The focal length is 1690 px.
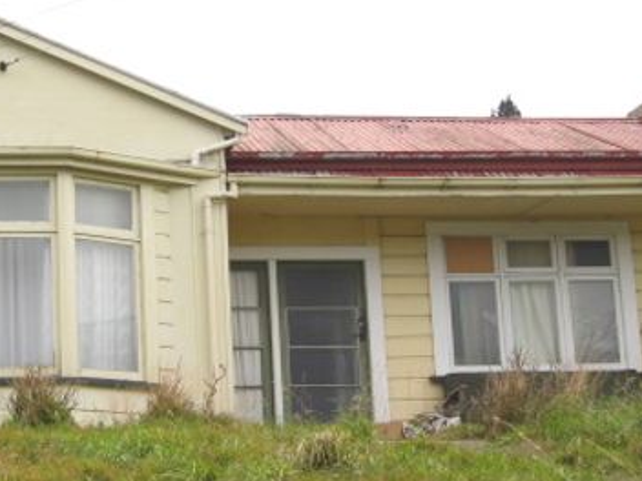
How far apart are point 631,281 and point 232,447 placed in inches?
287

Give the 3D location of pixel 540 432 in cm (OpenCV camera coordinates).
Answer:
(170, 149, 1315)

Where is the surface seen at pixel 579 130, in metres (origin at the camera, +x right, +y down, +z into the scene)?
(2.88, -1.23, 19.08)

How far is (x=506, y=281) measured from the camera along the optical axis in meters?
17.3

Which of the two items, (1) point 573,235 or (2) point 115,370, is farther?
(1) point 573,235

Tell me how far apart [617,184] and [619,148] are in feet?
4.24

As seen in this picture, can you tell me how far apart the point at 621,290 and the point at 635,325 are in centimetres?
38

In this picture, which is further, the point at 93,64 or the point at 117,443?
the point at 93,64

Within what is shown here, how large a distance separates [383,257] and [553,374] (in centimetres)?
228

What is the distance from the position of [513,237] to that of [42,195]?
17.1 ft

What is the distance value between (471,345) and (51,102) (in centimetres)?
490

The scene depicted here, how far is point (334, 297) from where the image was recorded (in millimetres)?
16818

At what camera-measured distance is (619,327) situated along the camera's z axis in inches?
681

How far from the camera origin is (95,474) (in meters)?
10.3

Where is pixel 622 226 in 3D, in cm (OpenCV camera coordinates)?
(310, -14, 1755)

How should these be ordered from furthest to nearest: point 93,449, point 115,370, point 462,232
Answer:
point 462,232 → point 115,370 → point 93,449

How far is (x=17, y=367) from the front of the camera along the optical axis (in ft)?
46.2

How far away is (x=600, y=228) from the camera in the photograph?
17544 millimetres

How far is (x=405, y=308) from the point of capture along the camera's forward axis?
55.2ft

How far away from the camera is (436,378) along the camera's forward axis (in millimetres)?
16673

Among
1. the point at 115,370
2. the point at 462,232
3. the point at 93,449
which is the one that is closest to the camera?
the point at 93,449

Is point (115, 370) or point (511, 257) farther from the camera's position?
point (511, 257)

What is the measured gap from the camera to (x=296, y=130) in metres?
18.2
